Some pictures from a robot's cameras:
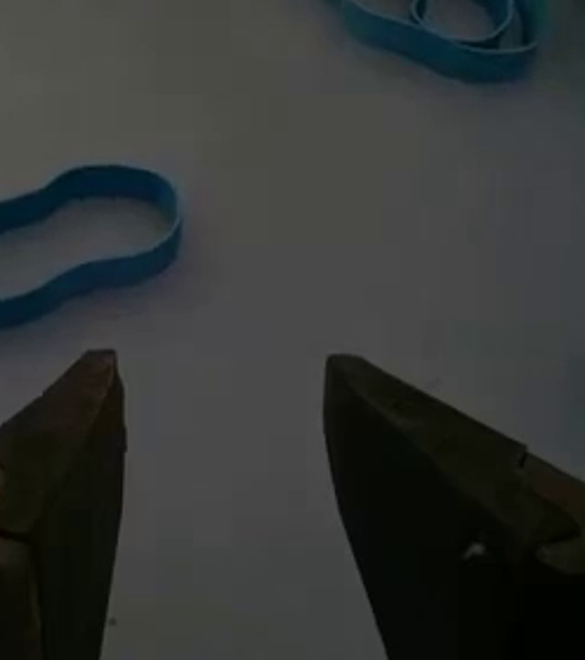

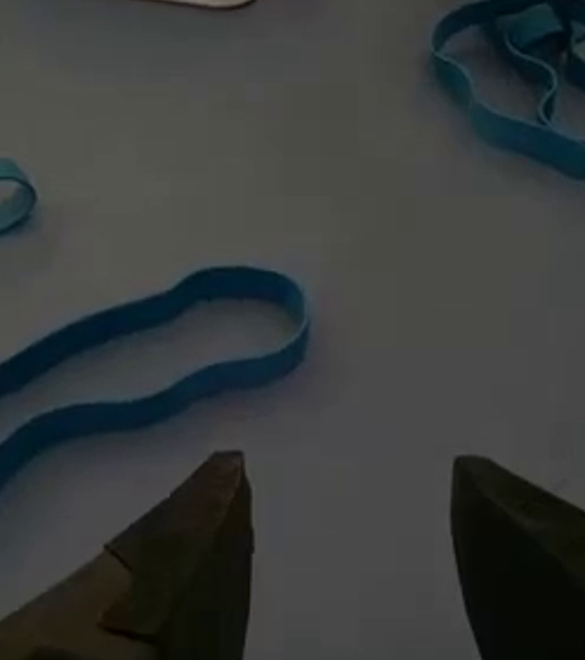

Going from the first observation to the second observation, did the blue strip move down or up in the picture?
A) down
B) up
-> A
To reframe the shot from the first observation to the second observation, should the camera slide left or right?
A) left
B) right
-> A
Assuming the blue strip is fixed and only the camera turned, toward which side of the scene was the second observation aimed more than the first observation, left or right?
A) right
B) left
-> B
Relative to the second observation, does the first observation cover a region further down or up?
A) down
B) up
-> A
